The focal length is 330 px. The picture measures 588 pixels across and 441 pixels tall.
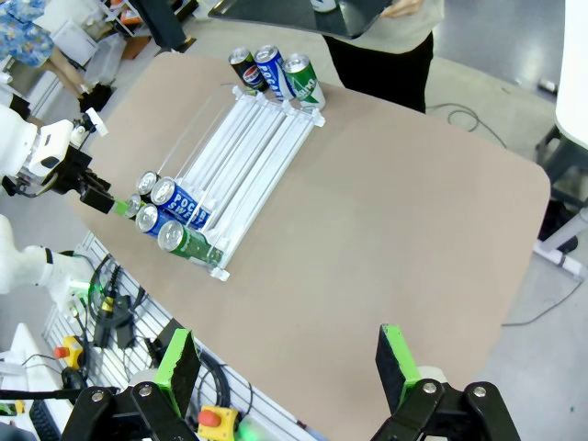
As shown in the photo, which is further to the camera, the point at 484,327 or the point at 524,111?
the point at 524,111

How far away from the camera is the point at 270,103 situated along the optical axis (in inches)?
27.74

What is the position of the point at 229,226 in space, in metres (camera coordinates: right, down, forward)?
(-0.129, -0.005, 0.644)

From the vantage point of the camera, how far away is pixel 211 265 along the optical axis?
0.609 meters

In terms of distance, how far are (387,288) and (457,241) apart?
0.463 feet

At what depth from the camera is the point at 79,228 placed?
85.10 inches

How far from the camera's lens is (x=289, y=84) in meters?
0.606

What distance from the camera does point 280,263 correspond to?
596mm

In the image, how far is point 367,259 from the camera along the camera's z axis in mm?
549

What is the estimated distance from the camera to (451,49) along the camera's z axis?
1.646 meters

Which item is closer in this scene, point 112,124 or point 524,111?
point 112,124

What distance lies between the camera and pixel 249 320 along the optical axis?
0.581m

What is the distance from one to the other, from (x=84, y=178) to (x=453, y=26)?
218.8 cm

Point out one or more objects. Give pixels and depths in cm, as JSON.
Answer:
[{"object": "table", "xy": [395, 210], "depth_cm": 55.9}]

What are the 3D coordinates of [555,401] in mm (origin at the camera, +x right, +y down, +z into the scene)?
(1148, 759, 1006)

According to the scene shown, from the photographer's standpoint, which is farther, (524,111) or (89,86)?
(89,86)

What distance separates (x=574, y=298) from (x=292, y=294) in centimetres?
141.0

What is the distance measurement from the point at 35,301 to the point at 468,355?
2.985 m
